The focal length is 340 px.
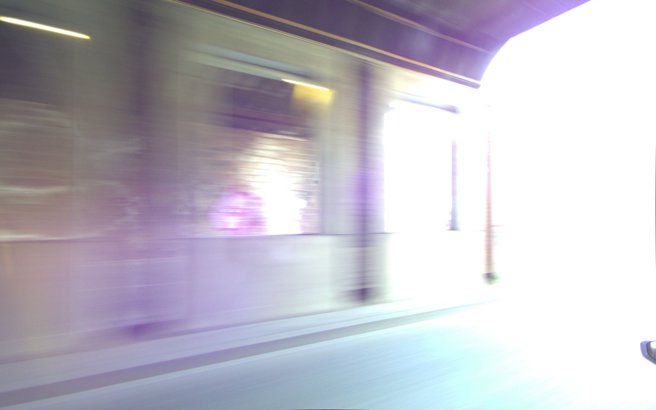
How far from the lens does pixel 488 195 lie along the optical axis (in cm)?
719

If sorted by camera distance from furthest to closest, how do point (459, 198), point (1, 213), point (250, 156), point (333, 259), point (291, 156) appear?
point (291, 156)
point (250, 156)
point (1, 213)
point (459, 198)
point (333, 259)

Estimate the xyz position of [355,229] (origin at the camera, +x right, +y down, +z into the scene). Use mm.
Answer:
(392, 342, 5359)

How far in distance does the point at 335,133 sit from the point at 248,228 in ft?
21.7

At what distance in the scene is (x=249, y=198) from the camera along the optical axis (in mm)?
10863

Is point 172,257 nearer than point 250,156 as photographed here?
Yes

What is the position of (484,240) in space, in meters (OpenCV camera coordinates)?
(3.23, 0.66, 7.05)

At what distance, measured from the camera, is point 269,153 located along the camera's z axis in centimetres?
1122

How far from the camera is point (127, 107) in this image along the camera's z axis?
3790mm

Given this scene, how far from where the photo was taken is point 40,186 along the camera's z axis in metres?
8.24

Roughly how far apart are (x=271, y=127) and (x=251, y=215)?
2.88m

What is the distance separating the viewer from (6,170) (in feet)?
26.0

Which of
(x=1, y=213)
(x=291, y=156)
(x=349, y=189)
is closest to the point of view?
(x=349, y=189)

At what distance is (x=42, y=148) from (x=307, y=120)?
287 inches

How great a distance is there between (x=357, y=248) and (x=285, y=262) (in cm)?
131

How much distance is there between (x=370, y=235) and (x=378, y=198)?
2.05ft

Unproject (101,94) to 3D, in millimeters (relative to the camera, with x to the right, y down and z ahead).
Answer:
(-2485, -1176, 3649)

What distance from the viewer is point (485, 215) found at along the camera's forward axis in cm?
705

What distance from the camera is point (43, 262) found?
11.2ft

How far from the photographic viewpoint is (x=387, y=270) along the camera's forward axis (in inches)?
219

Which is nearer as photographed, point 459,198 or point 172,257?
point 172,257

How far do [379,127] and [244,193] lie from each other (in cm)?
640
